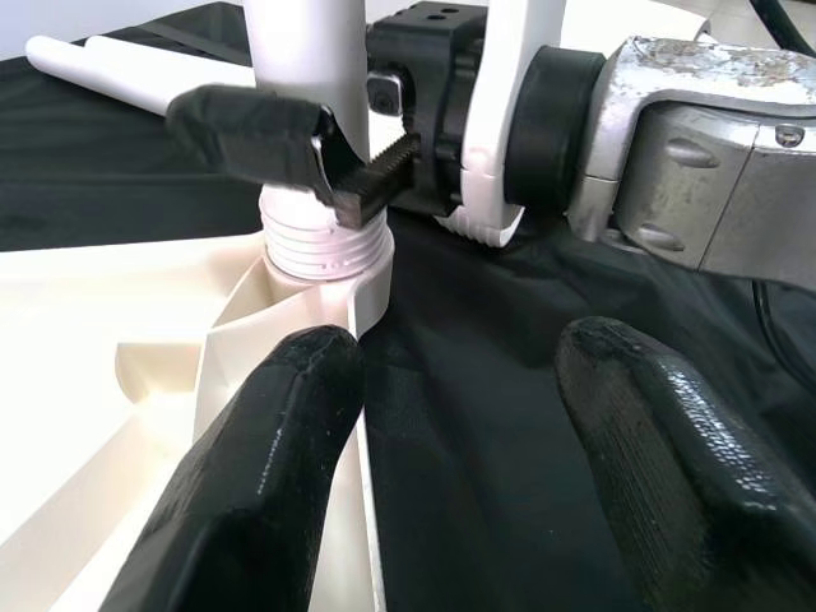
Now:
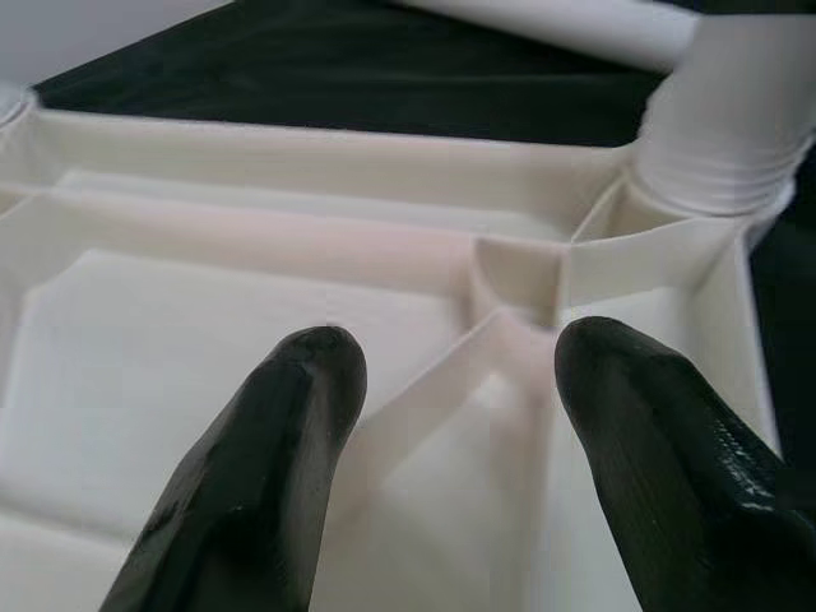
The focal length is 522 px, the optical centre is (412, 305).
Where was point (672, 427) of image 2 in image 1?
on the gripper
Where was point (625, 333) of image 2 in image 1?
on the gripper
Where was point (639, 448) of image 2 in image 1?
on the gripper
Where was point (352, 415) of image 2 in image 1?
on the gripper
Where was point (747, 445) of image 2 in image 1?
on the gripper
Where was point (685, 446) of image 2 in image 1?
on the gripper
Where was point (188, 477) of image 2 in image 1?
on the gripper
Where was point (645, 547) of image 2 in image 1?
on the gripper
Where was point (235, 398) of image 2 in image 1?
on the gripper
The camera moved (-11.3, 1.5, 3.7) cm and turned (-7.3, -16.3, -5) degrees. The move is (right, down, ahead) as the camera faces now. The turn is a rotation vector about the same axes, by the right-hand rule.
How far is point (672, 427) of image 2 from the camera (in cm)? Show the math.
Same point in image 1: it moves with the camera, so can't triangulate
Depth by eye: about 6.5 cm
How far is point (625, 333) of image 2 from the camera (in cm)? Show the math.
Same point in image 1: it moves with the camera, so can't triangulate
Depth by eye: about 8.7 cm
